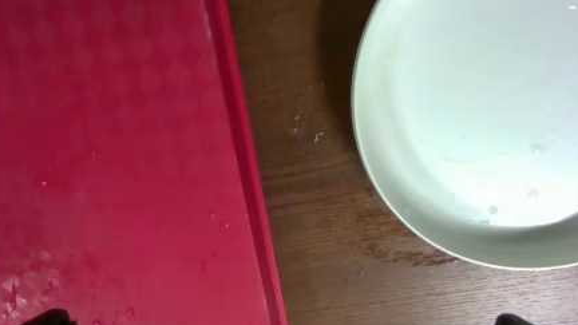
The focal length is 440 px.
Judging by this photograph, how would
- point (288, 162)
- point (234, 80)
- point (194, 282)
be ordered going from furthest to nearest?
point (194, 282) > point (288, 162) > point (234, 80)

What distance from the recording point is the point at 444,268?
0.269m

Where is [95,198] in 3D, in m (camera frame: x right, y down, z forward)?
(-0.123, 0.023, 0.272)

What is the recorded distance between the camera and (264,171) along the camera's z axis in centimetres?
26.2

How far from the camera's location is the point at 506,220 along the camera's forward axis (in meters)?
0.251

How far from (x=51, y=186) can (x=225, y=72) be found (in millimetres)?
136

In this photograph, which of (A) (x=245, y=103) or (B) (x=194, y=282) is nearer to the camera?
(A) (x=245, y=103)

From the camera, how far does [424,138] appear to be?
243 mm

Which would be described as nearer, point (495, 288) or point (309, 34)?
point (309, 34)

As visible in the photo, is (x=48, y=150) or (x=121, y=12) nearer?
(x=121, y=12)

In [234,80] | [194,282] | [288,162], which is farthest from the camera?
[194,282]

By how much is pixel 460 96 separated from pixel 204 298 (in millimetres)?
200

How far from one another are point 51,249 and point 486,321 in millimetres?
287

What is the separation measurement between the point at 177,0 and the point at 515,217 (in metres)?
0.227

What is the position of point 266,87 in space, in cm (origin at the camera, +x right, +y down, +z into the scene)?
(-1.3, -4.3, 25.0)

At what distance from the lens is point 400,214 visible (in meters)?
0.238

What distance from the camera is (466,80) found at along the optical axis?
23.5cm

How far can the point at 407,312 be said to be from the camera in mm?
278

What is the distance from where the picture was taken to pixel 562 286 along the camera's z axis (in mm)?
265

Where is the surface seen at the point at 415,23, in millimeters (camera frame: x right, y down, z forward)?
(64, -71, 225)

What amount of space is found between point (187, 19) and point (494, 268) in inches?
9.22

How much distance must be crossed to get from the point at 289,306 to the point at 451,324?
0.343 feet

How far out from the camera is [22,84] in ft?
0.845
